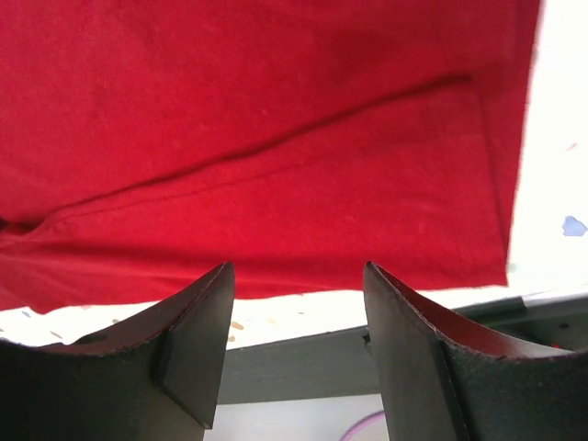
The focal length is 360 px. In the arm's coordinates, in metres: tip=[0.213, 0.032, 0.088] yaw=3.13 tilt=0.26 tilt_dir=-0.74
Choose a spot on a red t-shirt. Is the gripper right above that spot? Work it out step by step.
Red t-shirt: pixel (299, 141)
Spot straight below the gripper: (327, 167)
Error right in the image ≈ -0.016 m
Error up in the image ≈ 0.015 m
Image right, in the arm's axes = (cos(yaw), sin(yaw)) = (cos(3.13), sin(3.13)) = (-1.000, 0.012)
Image up, in the arm's axes = (-sin(yaw), cos(yaw)) = (-0.012, -1.000)
Move = error right × image right + error up × image up = -0.016 × (-1.000, 0.012) + 0.015 × (-0.012, -1.000) = (0.016, -0.015) m
Goal = tip + move = (0.213, 0.032) + (0.016, -0.015) = (0.229, 0.017) m
Length of the move = √(0.016² + (-0.015)²) = 0.022 m
Lined up (within 0.02 m)? 0.022 ≥ 0.02, so no
